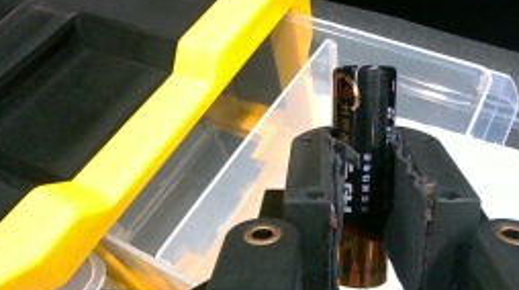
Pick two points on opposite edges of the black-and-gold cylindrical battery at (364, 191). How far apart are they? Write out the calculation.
Real size: about 4.6 cm
Endpoints: (364, 66), (364, 286)
Size in the image = 286 - 66 = 220 px
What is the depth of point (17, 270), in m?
0.11
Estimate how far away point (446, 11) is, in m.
1.29
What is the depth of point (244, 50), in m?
0.17
